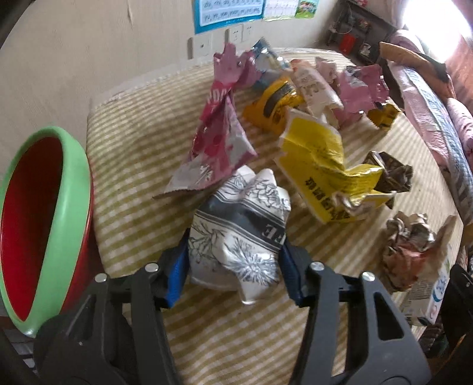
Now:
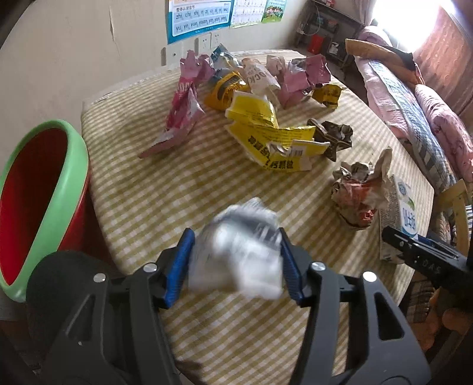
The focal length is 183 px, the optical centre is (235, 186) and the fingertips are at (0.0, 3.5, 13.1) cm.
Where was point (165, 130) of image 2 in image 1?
[191, 155]
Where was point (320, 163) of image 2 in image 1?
[376, 209]
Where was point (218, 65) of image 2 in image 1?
[261, 65]
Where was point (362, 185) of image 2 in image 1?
[421, 255]
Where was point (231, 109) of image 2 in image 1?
[286, 137]
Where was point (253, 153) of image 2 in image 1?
[311, 203]
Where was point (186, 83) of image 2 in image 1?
[223, 90]
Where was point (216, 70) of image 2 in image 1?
[261, 73]
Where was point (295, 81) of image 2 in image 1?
[356, 98]
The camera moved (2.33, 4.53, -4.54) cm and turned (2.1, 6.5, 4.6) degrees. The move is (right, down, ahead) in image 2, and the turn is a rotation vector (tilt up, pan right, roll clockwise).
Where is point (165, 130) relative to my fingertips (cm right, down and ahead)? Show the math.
Same point in image 1: (191, 155)
Lens distortion: too large to triangulate
Estimated depth ≈ 18.9 cm
Right of the camera ≈ -7.9 cm
Down from the camera ≈ -6.3 cm
Offset = (right, down, depth) - fingertips = (-7.9, -6.3, 18.9) - (0.0, 3.5, 13.1) = (-7.9, -9.8, 5.8) cm
If I closed now, would that point be between the fingertips? no
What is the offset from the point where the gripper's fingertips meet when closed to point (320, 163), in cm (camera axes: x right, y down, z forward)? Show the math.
Same point in image 1: (376, 209)
Lens distortion: too large to triangulate
Estimated depth ≈ 20.5 cm
Right of the camera ≈ 10.5 cm
Down from the camera ≈ -2.8 cm
Offset = (right, down, depth) - fingertips = (10.5, -2.8, 20.5) - (0.0, 3.5, 13.1) = (10.5, -6.3, 7.4) cm
If I closed now, would that point be between the fingertips? no
